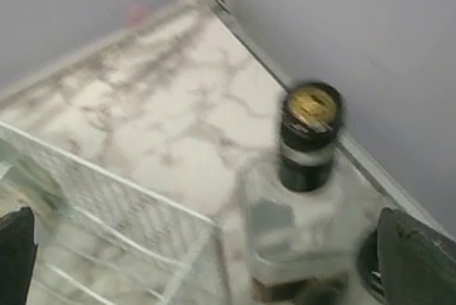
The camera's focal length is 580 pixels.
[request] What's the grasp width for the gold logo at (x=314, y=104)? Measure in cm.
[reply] 1.9 cm
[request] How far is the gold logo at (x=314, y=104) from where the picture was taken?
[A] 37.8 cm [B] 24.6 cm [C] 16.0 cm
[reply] B
